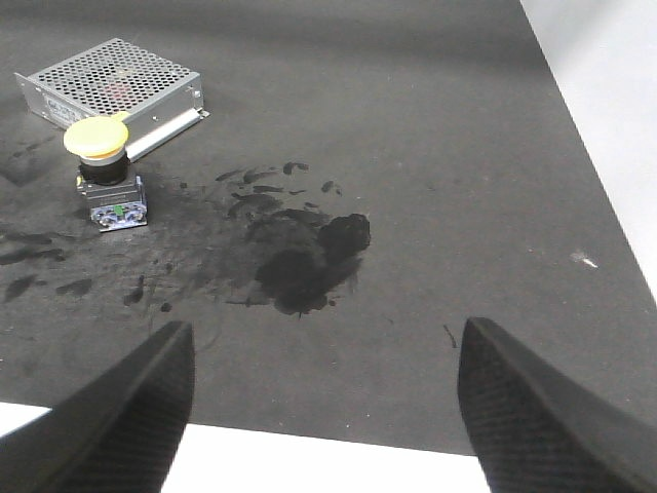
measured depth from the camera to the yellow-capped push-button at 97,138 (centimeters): 32.3
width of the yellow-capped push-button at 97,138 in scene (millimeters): 38
